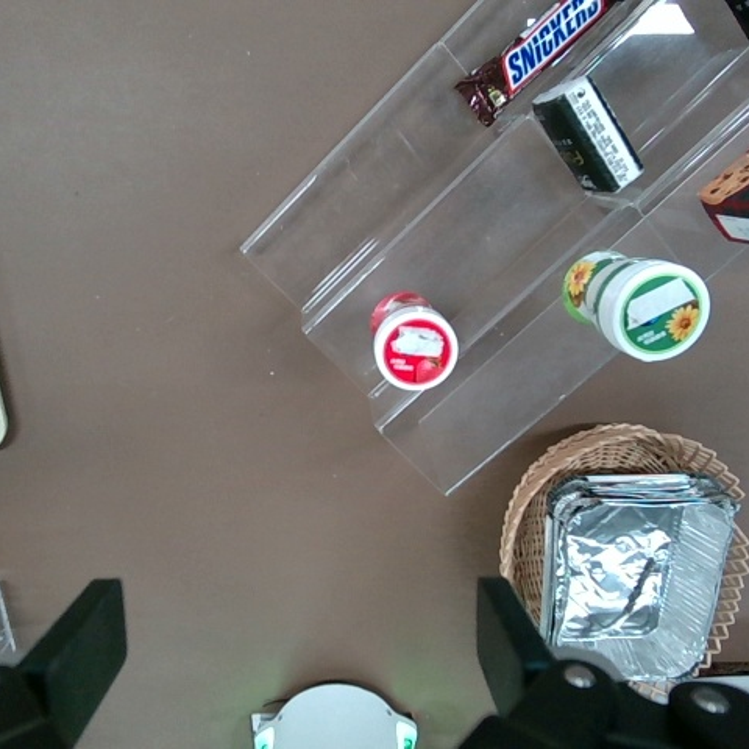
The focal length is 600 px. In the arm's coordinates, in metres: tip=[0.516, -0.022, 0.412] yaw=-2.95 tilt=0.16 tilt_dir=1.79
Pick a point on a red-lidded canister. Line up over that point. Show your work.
Red-lidded canister: at (415, 340)
Where the gripper would land: (328, 320)
Gap right in the image ≈ 0.059 m
Gap up in the image ≈ 0.003 m
Image right, in the arm's axes = (cos(yaw), sin(yaw)) = (cos(-2.95), sin(-2.95)) = (-0.982, -0.190)
Image up, in the arm's axes = (-sin(yaw), cos(yaw)) = (0.190, -0.982)
Move = gap right * image right + gap up * image up = 0.059 * (-0.982, -0.190) + 0.003 * (0.190, -0.982) = (-0.057, -0.014) m
New position = tip + move = (0.516, -0.022) + (-0.057, -0.014) = (0.459, -0.036) m
Length of the move = sqrt((-0.057)^2 + (-0.014)^2) = 0.059 m
Lined up to begin with (within 0.02 m)? 0.059 >= 0.02, so no
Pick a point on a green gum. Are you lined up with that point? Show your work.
Green gum: at (653, 308)
Where the gripper would land: (328, 320)
Gap right in the image ≈ 0.181 m
Gap up in the image ≈ 0.034 m
Image right, in the arm's axes = (cos(yaw), sin(yaw)) = (cos(-2.95), sin(-2.95)) = (-0.982, -0.190)
Image up, in the arm's axes = (-sin(yaw), cos(yaw)) = (0.190, -0.982)
Move = gap right * image right + gap up * image up = 0.181 * (-0.982, -0.190) + 0.034 * (0.190, -0.982) = (-0.171, -0.068) m
New position = tip + move = (0.516, -0.022) + (-0.171, -0.068) = (0.345, -0.090) m
Length of the move = sqrt((-0.171)^2 + (-0.068)^2) = 0.184 m
Lined up (within 0.02 m)? 0.184 >= 0.02, so no
